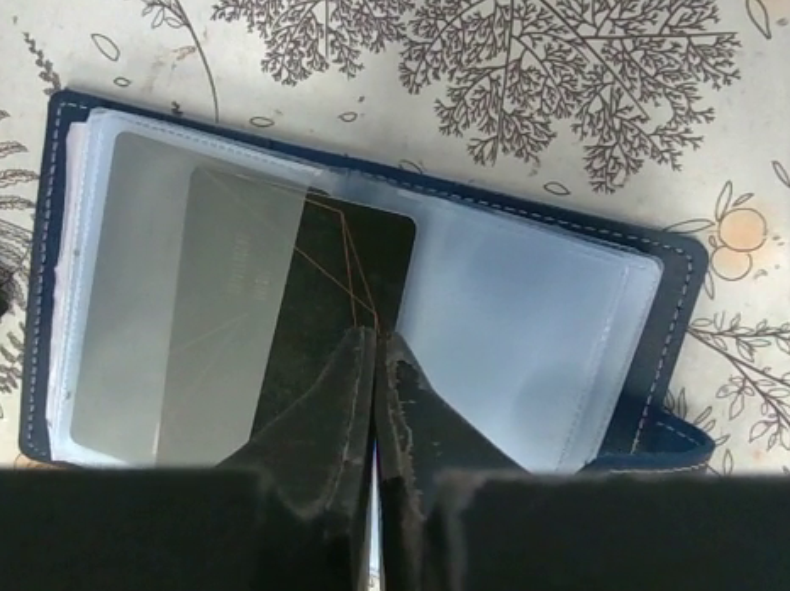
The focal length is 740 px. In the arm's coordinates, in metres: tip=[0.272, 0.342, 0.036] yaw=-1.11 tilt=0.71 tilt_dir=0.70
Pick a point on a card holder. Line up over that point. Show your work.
Card holder: pixel (550, 246)
Where the gripper would land: (399, 316)
Error right in the image ≈ 0.034 m
Error up in the image ≈ 0.017 m
Image right, in the arm's axes = (cos(yaw), sin(yaw)) = (cos(-1.11), sin(-1.11)) = (0.445, -0.896)
Image up, in the arm's axes = (-sin(yaw), cos(yaw)) = (0.896, 0.445)
Move = error right · image right + error up · image up = 0.034 · (0.445, -0.896) + 0.017 · (0.896, 0.445) = (0.030, -0.023) m
Goal = tip + move = (0.272, 0.342) + (0.030, -0.023) = (0.302, 0.319) m
Length of the move = √(0.030² + (-0.023)²) = 0.038 m
Lined up before the move (within 0.02 m)? 0.038 ≥ 0.02, so no
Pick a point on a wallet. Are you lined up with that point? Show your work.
Wallet: pixel (236, 243)
Where the gripper would land: (399, 316)
Error right in the image ≈ -0.041 m
Error up in the image ≈ 0.017 m
Image right, in the arm's axes = (cos(yaw), sin(yaw)) = (cos(-1.11), sin(-1.11)) = (0.445, -0.896)
Image up, in the arm's axes = (-sin(yaw), cos(yaw)) = (0.896, 0.445)
Move = error right · image right + error up · image up = -0.041 · (0.445, -0.896) + 0.017 · (0.896, 0.445) = (-0.003, 0.044) m
Goal = tip + move = (0.272, 0.342) + (-0.003, 0.044) = (0.269, 0.386) m
Length of the move = √((-0.003)² + 0.044²) = 0.044 m
Lined up (within 0.02 m)? 0.044 ≥ 0.02, so no
